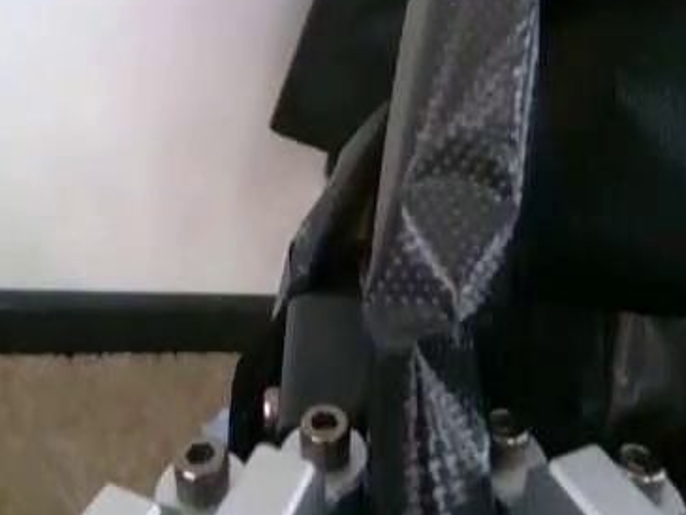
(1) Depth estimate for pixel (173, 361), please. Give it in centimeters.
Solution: About 50.5 cm
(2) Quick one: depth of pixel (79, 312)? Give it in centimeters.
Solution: About 45.2 cm
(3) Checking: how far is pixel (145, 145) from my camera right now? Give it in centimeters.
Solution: About 38.5 cm
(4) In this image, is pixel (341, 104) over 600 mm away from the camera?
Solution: No
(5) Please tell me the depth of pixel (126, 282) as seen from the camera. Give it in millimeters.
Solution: About 455 mm
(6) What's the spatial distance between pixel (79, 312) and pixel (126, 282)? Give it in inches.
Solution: About 1.5 in
